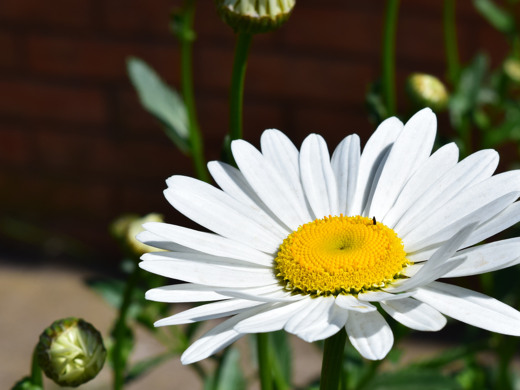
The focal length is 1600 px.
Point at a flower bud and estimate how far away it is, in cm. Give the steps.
Pixel: (71, 352)
Edges: (34, 351), (106, 353)
Apparent size = √((106 - 34)² + (353 - 351)²) = 72 px
True size ≈ 1.5 cm
Distance from the camera = focal length · true size / apparent size = 1600 · 1.5 / 72 = 33.3 cm
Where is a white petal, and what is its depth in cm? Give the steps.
Pixel: (207, 270)
Edges: (139, 262), (276, 278)
Apparent size = √((276 - 139)² + (278 - 262)²) = 138 px
True size ≈ 2.8 cm
Distance from the camera = focal length · true size / apparent size = 1600 · 2.8 / 138 = 32.5 cm
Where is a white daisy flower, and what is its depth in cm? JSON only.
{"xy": [341, 239], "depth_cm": 32.5}
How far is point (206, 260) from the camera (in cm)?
32.7
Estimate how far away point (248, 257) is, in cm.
33.1
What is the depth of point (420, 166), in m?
0.337
